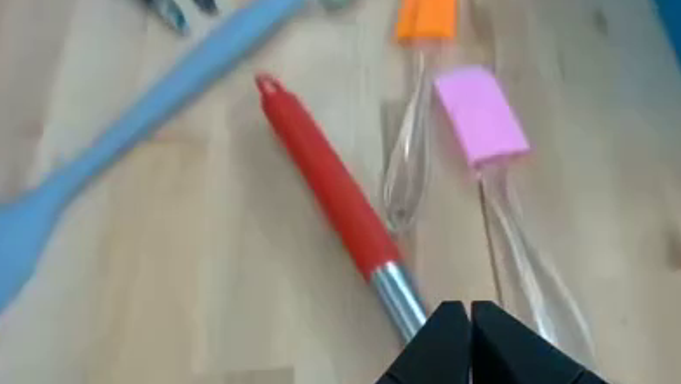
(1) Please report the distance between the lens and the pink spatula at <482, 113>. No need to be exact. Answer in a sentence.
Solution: Looking through the camera, the pink spatula at <482, 113> is about 28 cm away.
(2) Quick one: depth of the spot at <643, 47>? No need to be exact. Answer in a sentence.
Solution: The distance between the lens and the spot at <643, 47> is 29 cm.
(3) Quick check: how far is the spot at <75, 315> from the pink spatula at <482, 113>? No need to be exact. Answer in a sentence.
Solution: From the spot at <75, 315> to the pink spatula at <482, 113> it is 21 cm.
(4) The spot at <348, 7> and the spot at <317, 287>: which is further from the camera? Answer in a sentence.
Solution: Of the pair the spot at <348, 7> and the spot at <317, 287>, the one farther out is the spot at <348, 7>.
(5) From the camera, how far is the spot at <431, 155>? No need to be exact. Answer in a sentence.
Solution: From the lens, the spot at <431, 155> is about 28 cm away.
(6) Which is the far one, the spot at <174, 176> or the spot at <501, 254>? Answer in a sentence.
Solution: Of the spot at <174, 176> and the spot at <501, 254>, the more remote from the camera is the spot at <174, 176>.
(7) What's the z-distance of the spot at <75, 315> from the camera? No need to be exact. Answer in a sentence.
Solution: From the lens, the spot at <75, 315> is about 26 cm away.
